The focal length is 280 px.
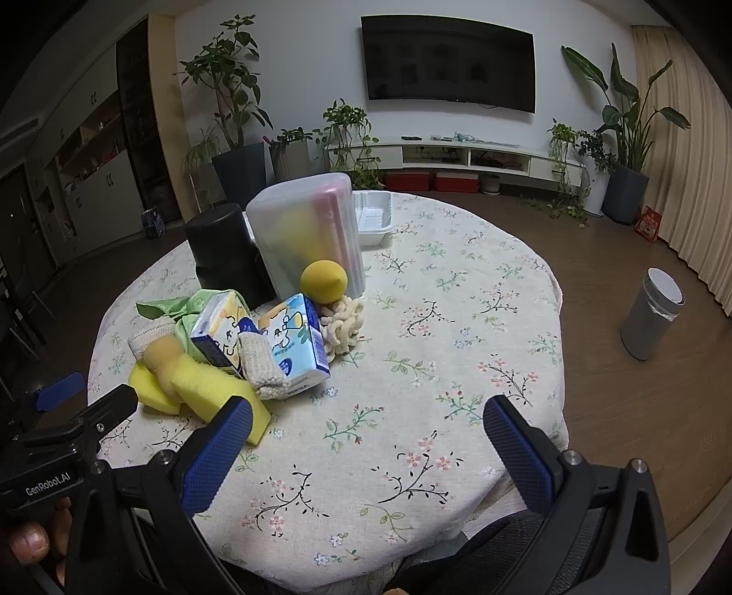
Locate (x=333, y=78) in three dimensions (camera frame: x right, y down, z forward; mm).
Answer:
(-245, -1771, 1507)

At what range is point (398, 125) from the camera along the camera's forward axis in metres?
1.76

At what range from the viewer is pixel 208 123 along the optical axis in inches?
65.95

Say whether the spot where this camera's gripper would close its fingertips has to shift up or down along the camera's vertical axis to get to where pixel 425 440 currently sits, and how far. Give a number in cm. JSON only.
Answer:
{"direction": "down", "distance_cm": 4.9}

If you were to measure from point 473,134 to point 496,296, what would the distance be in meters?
2.14

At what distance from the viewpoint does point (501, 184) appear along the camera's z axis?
1876 mm

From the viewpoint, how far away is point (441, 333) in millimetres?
256

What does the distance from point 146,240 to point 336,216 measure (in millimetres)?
2824

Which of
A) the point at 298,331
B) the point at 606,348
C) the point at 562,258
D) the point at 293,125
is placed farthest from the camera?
the point at 293,125

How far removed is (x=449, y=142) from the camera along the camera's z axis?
5.369 feet

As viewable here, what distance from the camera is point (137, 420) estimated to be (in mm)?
194

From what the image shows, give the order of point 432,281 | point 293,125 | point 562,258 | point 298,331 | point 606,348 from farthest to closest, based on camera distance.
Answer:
point 293,125 → point 562,258 → point 606,348 → point 432,281 → point 298,331

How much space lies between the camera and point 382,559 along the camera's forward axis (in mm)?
126

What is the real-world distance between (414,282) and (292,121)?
2106 millimetres

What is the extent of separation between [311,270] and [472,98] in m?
2.22

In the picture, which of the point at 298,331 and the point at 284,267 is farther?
the point at 284,267

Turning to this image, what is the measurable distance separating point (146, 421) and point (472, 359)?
1.027 ft

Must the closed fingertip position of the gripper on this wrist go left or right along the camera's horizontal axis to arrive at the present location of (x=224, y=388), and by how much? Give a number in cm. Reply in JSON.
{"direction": "left", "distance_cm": 9.2}

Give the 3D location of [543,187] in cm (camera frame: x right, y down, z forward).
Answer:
(148.7, -110.0, 184.1)

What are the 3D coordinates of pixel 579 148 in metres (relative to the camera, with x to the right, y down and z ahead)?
(1.689, -1.349, 1.435)

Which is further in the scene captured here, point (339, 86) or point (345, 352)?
point (339, 86)

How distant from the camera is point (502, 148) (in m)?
1.57

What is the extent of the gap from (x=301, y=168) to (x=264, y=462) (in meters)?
1.99

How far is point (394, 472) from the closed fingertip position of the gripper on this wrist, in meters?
0.08

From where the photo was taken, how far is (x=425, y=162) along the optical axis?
182.4cm

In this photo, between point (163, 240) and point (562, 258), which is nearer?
point (562, 258)

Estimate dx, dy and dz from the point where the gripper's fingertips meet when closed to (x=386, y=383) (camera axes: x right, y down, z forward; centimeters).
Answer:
(1.5, 1.6, 9.2)
